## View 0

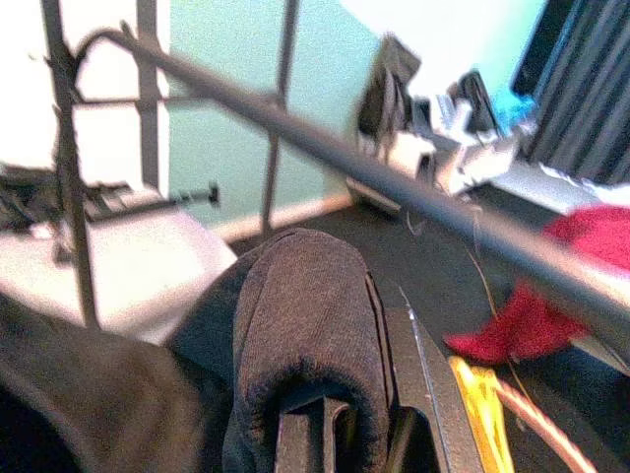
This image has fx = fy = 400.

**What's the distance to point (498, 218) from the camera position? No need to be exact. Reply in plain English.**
245 mm from the camera.

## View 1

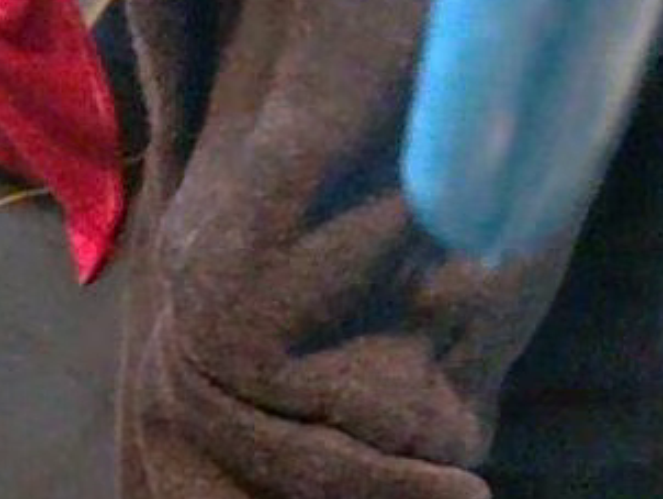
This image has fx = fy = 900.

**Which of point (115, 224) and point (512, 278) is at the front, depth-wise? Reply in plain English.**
Looks like point (512, 278).

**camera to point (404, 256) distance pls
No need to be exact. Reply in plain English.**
It's roughly 66 mm from the lens.

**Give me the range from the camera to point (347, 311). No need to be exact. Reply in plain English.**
Close to 64 mm.

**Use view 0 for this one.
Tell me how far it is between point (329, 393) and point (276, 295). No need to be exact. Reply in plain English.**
approx 25 mm

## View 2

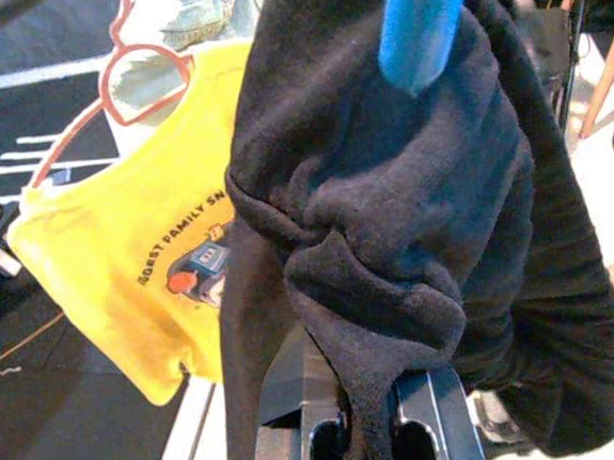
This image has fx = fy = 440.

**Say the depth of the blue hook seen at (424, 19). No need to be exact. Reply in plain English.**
Depth: 63 mm.

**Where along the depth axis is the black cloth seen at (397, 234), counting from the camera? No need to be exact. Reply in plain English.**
About 71 mm from the camera.

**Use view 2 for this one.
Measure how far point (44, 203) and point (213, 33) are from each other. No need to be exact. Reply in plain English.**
approx 270 mm

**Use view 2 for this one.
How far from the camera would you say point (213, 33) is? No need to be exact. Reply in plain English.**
Roughly 503 mm.

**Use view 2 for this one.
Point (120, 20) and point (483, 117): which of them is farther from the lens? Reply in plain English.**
Point (120, 20) is the more distant one.

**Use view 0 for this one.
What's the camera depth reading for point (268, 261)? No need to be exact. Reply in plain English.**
Looks like 94 mm.

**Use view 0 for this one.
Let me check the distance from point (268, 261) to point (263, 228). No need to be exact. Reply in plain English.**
My estimate is 676 mm.

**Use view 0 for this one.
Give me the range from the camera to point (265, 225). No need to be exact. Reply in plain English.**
It's roughly 760 mm from the lens.

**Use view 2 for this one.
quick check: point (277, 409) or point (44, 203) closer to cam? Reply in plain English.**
It looks like point (277, 409) is nearer.

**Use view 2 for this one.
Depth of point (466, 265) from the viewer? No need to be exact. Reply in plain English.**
It's roughly 86 mm from the lens.

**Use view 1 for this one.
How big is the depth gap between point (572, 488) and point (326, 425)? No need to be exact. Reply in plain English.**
Close to 46 mm.

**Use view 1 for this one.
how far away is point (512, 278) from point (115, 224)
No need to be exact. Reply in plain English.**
About 1131 mm, straight-line.

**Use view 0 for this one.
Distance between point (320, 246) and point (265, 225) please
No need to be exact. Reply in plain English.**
Around 672 mm, point to point.

